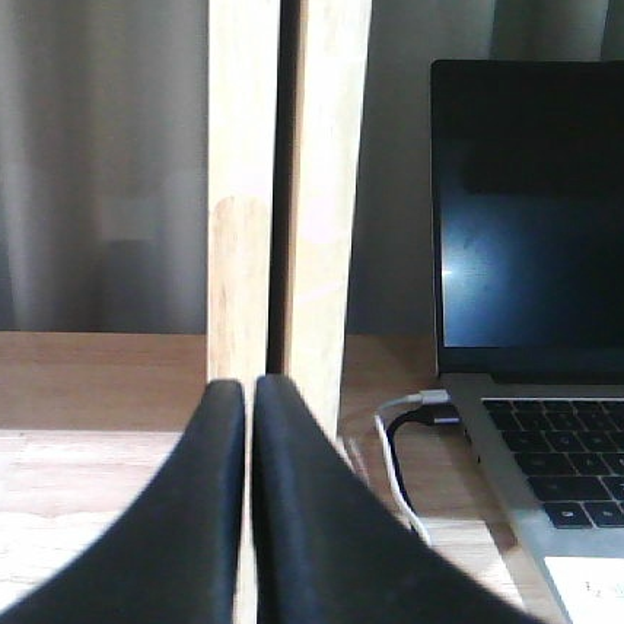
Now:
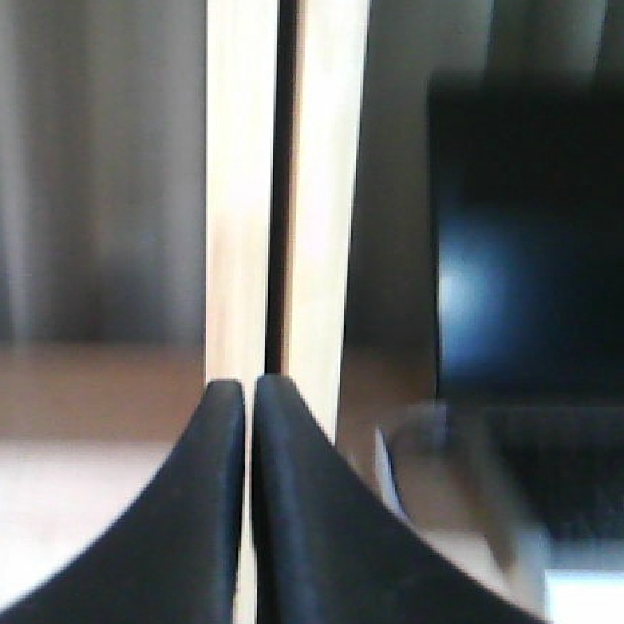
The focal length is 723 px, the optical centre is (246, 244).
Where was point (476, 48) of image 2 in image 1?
[479, 36]
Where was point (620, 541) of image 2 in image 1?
[621, 529]
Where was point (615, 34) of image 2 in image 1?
[620, 22]
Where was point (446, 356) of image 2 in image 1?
[448, 344]
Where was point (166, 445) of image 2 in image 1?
[167, 435]
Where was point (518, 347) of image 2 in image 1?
[519, 336]
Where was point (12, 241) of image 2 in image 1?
[12, 227]
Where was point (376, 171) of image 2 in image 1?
[379, 159]
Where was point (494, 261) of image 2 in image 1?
[497, 250]
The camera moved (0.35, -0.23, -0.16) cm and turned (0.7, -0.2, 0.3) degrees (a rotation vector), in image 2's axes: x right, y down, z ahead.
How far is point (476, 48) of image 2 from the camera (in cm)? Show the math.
In image 1: (479, 36)
Lens distortion: small
Corrected for the turn = (479, 36) rotated by (-0.7, 0.2, -0.3) degrees = (480, 44)
Shift in x = 480 - 476 = 4 px, too small to triangulate
Depth: about 56.8 cm
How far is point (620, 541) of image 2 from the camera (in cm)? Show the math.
In image 1: (621, 529)
Lens distortion: small
Corrected for the turn = (621, 529) rotated by (-0.7, 0.2, -0.3) degrees = (628, 538)
Shift in x = 628 - 620 = 8 px, too small to triangulate
Depth: about 36.7 cm
